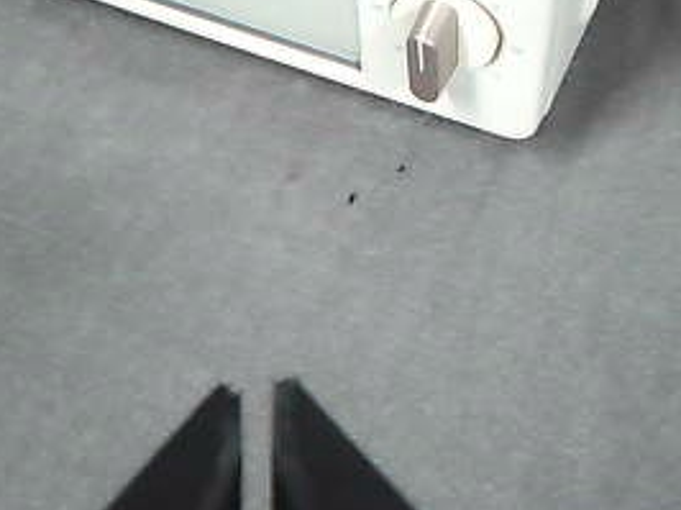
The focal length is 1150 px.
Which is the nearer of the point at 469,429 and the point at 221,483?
the point at 221,483

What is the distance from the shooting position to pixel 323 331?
0.41m

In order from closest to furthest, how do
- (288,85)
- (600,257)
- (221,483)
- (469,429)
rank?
(221,483), (469,429), (600,257), (288,85)

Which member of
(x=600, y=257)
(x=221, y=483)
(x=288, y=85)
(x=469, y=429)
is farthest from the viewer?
(x=288, y=85)

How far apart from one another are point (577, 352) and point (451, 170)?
0.266 feet

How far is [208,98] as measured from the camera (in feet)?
1.49

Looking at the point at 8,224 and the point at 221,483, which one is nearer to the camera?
the point at 221,483

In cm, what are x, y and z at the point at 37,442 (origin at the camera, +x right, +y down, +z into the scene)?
(-10.3, 6.3, 39.1)

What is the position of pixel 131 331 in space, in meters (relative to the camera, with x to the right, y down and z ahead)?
(-0.074, 0.027, 0.408)

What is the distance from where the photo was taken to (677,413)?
38.5 centimetres

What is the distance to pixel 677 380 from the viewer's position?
1.280 feet

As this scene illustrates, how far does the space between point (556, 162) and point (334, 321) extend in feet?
0.34

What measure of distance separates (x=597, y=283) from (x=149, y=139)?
17.5cm

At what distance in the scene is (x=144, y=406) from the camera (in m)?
0.40

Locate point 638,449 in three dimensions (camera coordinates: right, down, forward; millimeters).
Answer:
(93, 60, 381)

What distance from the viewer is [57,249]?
42.5 cm

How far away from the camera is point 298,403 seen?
0.12 metres

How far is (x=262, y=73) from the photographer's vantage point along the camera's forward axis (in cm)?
45.7

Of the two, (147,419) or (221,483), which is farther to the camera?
(147,419)

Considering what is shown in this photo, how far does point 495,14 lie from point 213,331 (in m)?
0.15

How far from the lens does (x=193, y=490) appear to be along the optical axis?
0.10 meters

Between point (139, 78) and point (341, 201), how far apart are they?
10.2cm

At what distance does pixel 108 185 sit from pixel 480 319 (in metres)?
0.15
